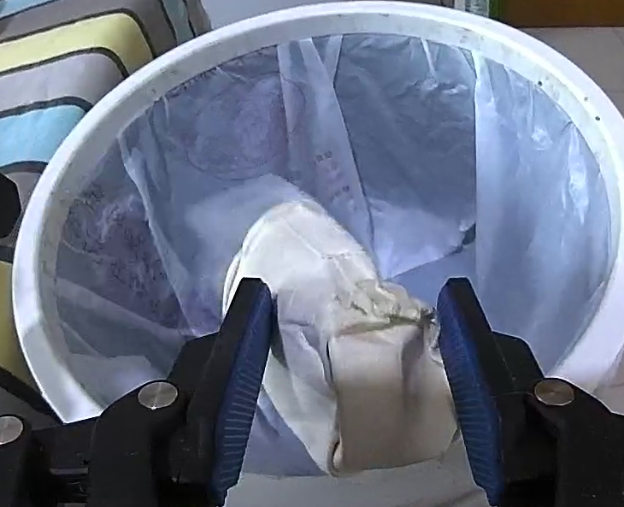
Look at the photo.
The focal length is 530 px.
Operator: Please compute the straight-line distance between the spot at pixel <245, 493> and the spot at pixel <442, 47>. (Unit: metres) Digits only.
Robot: 0.218
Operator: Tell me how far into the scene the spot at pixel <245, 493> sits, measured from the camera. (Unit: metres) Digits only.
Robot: 0.122
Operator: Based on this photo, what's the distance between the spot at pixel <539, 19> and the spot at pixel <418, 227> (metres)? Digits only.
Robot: 0.974
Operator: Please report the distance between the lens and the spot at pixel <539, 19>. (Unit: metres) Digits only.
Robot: 1.029
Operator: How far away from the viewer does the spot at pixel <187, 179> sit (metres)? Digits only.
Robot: 0.280
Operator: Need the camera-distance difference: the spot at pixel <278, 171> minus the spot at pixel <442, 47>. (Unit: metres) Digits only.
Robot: 0.063
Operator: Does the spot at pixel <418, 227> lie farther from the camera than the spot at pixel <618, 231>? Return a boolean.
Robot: True
